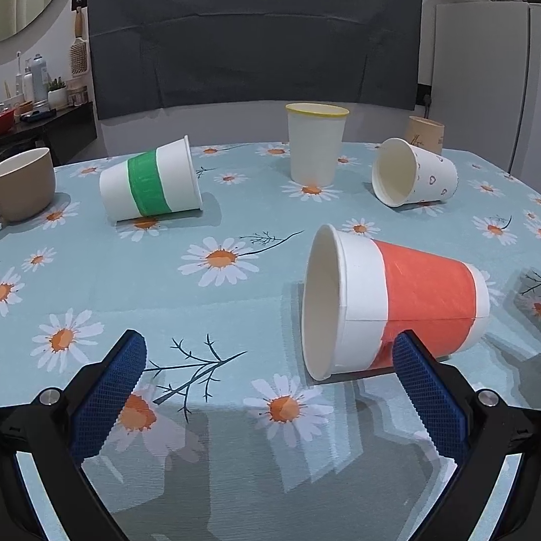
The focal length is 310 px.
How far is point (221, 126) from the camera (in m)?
0.949
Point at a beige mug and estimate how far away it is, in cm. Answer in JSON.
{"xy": [19, 184], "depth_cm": 25.6}
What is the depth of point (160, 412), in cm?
12.8
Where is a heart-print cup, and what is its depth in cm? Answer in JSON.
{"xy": [413, 177], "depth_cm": 27.6}
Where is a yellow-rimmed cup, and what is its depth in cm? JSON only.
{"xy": [316, 144], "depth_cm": 31.8}
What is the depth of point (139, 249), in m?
0.241
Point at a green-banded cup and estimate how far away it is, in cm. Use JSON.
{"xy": [151, 187], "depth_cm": 25.0}
